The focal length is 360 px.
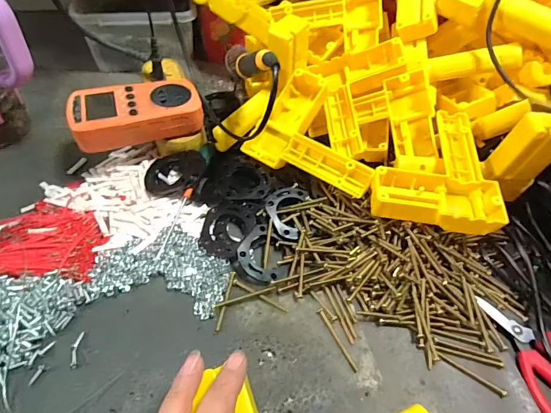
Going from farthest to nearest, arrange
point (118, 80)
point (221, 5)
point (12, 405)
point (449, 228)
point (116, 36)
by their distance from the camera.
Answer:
point (118, 80) > point (116, 36) > point (221, 5) > point (449, 228) > point (12, 405)

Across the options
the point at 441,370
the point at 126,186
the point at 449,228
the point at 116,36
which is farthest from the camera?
the point at 116,36

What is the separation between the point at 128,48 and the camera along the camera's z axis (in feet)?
1.72

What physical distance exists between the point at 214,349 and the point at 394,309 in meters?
0.15

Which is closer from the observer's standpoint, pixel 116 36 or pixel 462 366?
pixel 462 366

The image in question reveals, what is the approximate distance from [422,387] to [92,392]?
250 millimetres

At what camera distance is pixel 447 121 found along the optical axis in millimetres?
401

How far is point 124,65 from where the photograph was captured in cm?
53.8

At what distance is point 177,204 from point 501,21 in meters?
0.40

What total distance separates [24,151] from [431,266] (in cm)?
46.1

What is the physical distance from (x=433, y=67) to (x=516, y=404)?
13.86 inches

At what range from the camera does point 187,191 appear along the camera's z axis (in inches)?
14.78

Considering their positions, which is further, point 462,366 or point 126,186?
point 126,186

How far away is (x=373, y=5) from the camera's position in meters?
0.46

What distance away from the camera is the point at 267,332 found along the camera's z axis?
299mm

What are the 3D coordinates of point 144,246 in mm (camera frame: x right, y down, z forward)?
(-124, 38, 344)

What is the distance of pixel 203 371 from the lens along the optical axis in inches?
9.09

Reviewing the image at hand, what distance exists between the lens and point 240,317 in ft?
1.01

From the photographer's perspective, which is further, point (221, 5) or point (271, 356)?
point (221, 5)

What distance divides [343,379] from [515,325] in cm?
16.6

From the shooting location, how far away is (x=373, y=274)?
0.33m

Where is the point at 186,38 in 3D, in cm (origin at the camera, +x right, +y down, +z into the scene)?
(-13.1, -25.0, 53.6)

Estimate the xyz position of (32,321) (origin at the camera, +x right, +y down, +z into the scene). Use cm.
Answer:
(-19.1, 9.0, 29.1)
